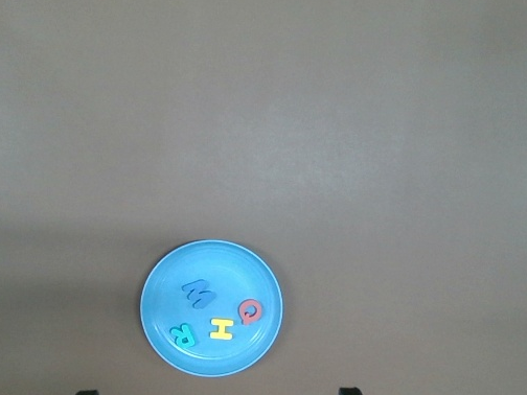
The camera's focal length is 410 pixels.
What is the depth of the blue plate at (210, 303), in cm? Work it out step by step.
Real span ≈ 19.6 cm
Edges: (141, 308), (282, 308)
Span in pixels = 282 - 141 = 141 px
Distance from the camera = focal length × real span / span in pixels = 410 × 19.6 / 141 = 57.0 cm
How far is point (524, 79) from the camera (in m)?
0.571
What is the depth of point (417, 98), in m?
0.565
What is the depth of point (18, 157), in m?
0.542
